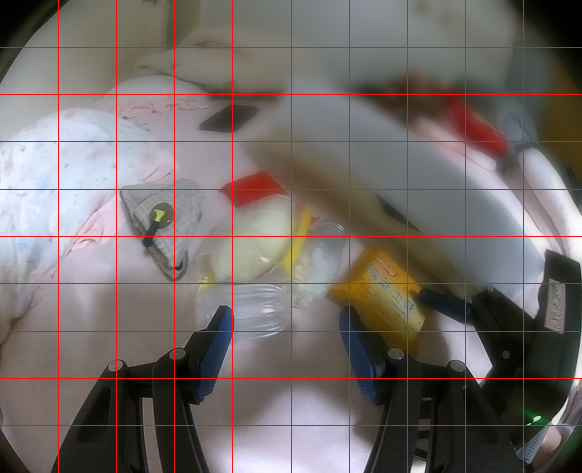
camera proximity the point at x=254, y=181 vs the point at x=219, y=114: the point at x=254, y=181
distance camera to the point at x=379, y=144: 15 centimeters
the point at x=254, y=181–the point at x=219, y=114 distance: 30 centimeters
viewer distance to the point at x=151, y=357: 13 centimeters
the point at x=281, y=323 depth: 15 centimeters
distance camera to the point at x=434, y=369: 6 centimeters
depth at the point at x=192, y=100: 44 centimeters
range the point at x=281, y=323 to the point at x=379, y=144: 16 centimeters
